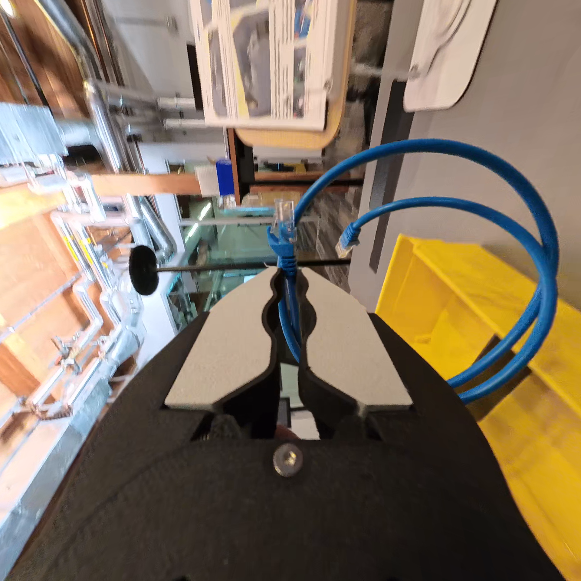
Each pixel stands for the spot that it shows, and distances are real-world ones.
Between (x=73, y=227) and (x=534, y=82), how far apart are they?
3335 mm

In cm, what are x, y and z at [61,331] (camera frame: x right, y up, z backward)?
(-276.9, -49.3, -295.2)

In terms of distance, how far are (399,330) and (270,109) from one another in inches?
16.66

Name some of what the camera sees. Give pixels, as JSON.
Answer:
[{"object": "blue ethernet cord", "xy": [530, 192]}]

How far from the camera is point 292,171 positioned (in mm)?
3974

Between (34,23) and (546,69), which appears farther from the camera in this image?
(34,23)

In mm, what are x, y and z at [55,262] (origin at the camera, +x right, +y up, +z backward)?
(-2790, 336, -2891)

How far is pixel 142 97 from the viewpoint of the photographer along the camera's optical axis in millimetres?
3132

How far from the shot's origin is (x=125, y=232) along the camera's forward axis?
3713mm

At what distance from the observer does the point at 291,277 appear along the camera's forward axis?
0.13m

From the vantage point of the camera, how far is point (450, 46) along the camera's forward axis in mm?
334

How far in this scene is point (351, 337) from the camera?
8.3 centimetres

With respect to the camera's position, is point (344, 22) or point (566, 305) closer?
point (566, 305)

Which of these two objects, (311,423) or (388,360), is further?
(311,423)

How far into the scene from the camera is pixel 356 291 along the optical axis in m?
0.75

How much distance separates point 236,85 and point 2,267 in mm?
3244

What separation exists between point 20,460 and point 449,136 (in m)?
3.40

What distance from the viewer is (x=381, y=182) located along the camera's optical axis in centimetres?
56.2
